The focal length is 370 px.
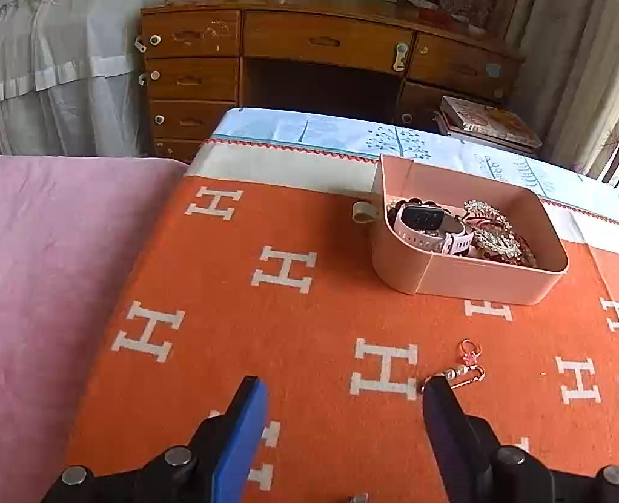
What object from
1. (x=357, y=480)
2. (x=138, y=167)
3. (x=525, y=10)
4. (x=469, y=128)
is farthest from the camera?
(x=525, y=10)

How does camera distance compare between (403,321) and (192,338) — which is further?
(403,321)

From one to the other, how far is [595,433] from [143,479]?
12.23 inches

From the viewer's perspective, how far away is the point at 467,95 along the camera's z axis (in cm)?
100.2

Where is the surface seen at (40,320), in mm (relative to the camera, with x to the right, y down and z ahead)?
(-350, 79, 383)

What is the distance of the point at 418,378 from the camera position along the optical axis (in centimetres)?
24.0

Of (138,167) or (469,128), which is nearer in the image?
(138,167)

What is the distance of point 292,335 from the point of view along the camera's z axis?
25.9cm

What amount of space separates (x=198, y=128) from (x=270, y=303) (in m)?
1.093

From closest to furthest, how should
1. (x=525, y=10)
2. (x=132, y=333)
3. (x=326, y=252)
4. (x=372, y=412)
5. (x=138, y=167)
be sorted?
(x=372, y=412) < (x=132, y=333) < (x=326, y=252) < (x=138, y=167) < (x=525, y=10)

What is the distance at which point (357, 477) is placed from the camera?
19.1cm

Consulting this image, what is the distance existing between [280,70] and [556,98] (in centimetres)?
92.1

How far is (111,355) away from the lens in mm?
234

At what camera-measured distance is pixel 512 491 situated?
54 mm

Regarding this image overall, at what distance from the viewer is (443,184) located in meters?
0.360

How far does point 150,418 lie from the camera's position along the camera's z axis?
207 millimetres

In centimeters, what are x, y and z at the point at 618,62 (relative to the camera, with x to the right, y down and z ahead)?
(59.7, -40.3, 47.9)

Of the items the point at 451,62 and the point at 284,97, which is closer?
the point at 451,62

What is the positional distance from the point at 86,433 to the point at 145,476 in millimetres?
184

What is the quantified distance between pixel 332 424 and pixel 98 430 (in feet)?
0.513

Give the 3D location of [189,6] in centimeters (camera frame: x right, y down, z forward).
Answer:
(-37.2, -73.1, 89.6)

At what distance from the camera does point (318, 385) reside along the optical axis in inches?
9.19

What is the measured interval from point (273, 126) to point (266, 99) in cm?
90.8
